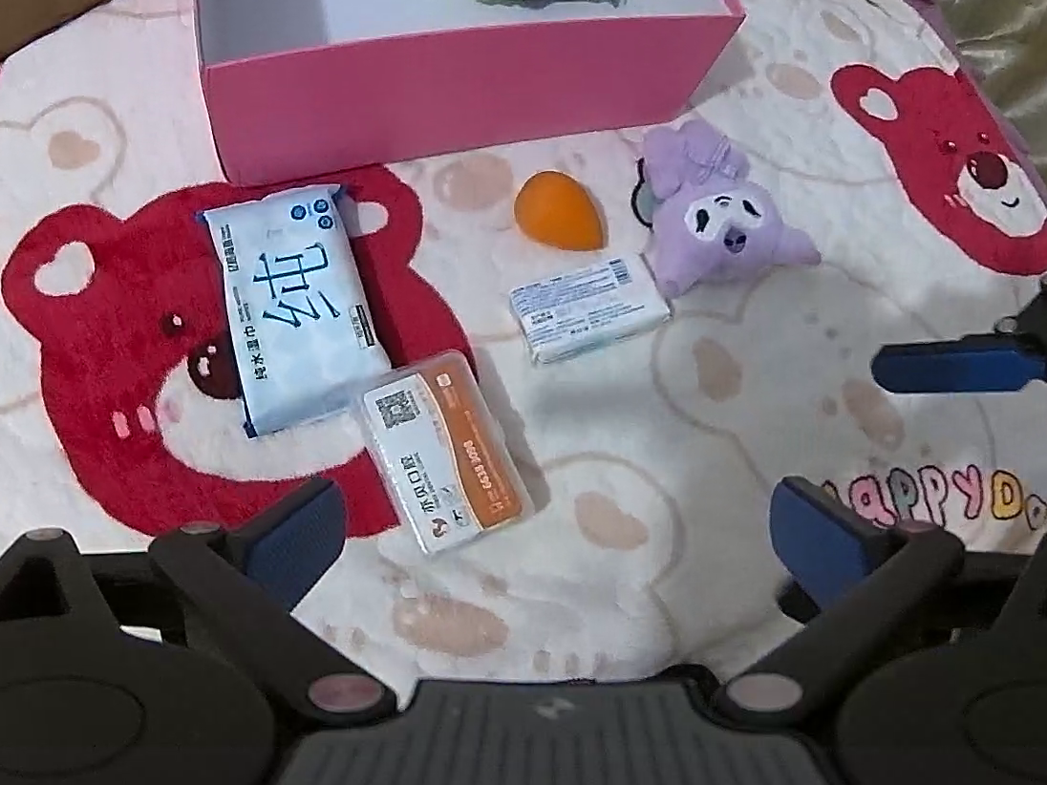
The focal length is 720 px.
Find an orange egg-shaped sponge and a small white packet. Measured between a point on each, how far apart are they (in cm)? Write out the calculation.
Orange egg-shaped sponge: at (558, 207), depth ≈ 38.3 cm
Small white packet: at (590, 308), depth ≈ 37.7 cm
Offset in the image plane ≈ 5.7 cm
Depth offset = 38.3 - 37.7 = 0.6 cm
Total distance = √(offset in the image plane² + depth offset²) = √(5.7² + 0.6²) = 5.7 cm
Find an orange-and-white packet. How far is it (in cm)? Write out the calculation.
Pixel: (446, 460)
Edge pixels: (403, 369), (478, 538)
Span in the image = √((478 - 403)² + (538 - 369)²) = 185 px
True span ≈ 8.5 cm
Depth = focal length · true span / span in the image = 720 · 8.5 / 185 = 33.1 cm
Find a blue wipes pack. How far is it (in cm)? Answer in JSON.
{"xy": [300, 314], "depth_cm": 33.7}
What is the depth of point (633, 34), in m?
0.347
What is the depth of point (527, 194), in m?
0.385
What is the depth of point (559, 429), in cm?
36.7
